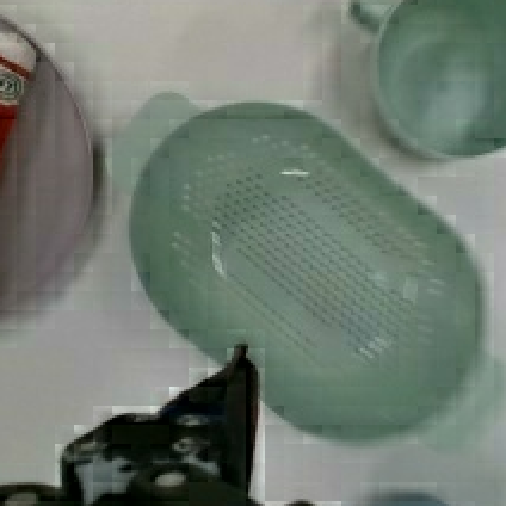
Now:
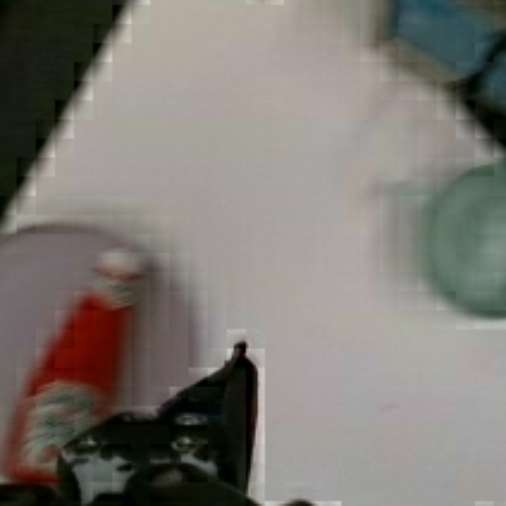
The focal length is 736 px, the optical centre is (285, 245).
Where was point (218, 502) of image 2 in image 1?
on the gripper
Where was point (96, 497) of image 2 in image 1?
on the gripper
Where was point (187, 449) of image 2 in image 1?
on the gripper
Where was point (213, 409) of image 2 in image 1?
on the gripper
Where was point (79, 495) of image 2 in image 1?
on the gripper
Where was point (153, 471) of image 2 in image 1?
on the gripper
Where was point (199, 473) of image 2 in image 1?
on the gripper
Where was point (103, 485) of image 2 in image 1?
on the gripper
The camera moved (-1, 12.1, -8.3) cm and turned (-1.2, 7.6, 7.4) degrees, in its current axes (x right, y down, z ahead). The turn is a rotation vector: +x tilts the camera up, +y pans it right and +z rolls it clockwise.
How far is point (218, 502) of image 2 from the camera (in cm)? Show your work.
Same point in image 1: it moves with the camera, so can't triangulate
Depth by eye ≈ 9.6 cm
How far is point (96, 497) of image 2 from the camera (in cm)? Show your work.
Same point in image 1: it moves with the camera, so can't triangulate
Depth by eye ≈ 10.3 cm
